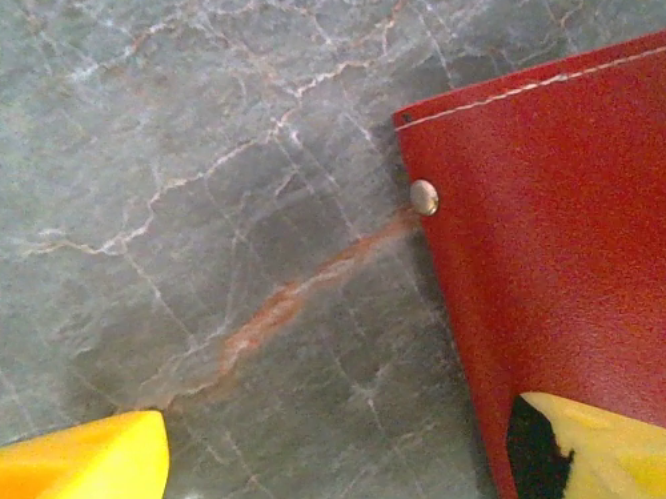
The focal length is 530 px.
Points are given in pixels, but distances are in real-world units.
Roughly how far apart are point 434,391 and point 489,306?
0.03 m

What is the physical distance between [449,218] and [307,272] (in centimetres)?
3.0

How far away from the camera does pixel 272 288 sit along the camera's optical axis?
0.10 metres

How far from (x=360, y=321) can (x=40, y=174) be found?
0.07 m

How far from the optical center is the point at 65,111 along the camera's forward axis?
95 millimetres

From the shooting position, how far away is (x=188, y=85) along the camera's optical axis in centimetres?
9.7

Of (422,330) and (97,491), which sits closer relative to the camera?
(97,491)

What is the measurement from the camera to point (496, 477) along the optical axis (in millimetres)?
111

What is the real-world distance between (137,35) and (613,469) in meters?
0.10

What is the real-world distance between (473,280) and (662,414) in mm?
45

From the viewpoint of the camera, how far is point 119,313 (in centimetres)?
10.0

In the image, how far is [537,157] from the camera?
0.09 metres

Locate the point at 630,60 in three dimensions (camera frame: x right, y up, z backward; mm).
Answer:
(52, 33, -90)

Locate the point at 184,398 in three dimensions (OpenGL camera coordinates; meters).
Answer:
(-0.029, -0.029, -0.103)

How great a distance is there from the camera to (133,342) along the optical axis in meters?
0.10

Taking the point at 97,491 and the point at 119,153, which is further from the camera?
the point at 119,153

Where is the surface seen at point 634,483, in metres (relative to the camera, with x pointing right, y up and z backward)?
(0.036, -0.028, -0.063)

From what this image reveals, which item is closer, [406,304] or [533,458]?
[533,458]

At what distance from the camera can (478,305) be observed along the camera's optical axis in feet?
0.31

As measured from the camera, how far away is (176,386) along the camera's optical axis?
10.2cm

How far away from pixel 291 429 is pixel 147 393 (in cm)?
2.9
